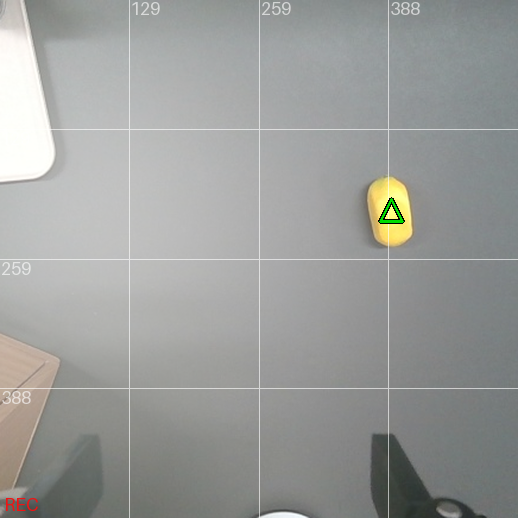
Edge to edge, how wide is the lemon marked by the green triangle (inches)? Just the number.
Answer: 2.0
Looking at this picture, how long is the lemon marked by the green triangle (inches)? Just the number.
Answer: 3.2
